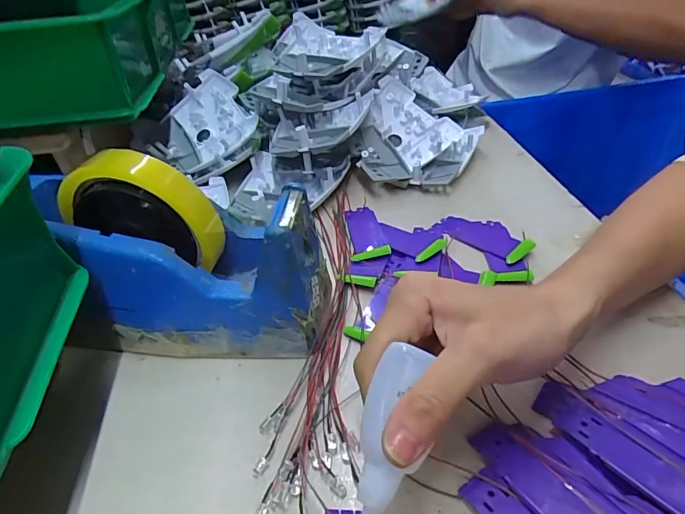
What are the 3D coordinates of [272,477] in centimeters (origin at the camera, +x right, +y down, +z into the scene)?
(-3.6, 11.3, 22.5)

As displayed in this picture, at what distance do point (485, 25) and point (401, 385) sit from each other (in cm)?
72.4

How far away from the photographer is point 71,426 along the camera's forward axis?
0.26 m

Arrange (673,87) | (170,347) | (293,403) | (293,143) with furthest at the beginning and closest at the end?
1. (673,87)
2. (293,143)
3. (170,347)
4. (293,403)

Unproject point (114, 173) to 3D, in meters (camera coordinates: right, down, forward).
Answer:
(-0.125, -0.046, 0.241)

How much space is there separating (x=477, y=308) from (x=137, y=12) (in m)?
0.40

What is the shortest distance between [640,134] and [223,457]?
82.7cm

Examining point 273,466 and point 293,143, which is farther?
point 293,143

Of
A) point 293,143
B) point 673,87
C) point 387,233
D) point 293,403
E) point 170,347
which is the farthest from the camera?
point 673,87

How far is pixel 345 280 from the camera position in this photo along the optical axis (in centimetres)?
32.6

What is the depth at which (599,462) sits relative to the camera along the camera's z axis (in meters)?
0.21

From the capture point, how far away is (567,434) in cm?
22.3

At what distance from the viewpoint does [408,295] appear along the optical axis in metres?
0.20

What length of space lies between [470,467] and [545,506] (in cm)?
3.6

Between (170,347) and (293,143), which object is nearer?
(170,347)

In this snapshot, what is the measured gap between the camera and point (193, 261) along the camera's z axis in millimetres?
272

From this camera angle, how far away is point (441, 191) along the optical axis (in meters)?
0.42

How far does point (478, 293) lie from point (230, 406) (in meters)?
0.16

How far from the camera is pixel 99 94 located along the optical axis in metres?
0.35

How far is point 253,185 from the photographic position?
42.8 cm

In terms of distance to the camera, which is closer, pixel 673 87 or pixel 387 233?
pixel 387 233

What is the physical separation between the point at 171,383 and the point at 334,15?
778 millimetres

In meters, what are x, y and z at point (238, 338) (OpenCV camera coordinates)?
(-0.065, 0.051, 0.276)
